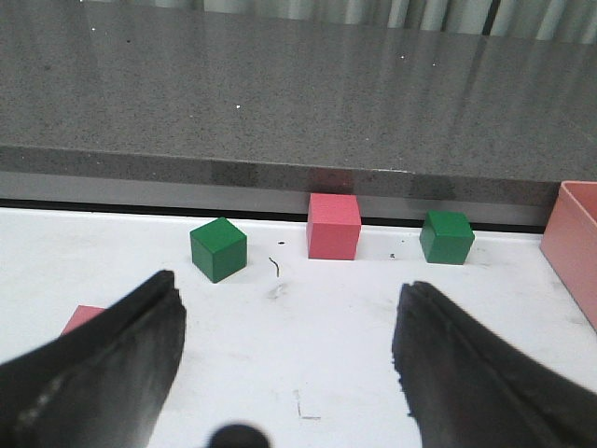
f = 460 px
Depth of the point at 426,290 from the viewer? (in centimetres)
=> 10.3
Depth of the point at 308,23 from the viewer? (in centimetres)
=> 106.4
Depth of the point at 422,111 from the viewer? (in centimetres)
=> 73.4
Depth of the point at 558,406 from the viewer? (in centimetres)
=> 6.5
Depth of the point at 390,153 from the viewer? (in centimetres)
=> 61.8
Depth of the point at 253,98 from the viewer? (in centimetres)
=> 72.0
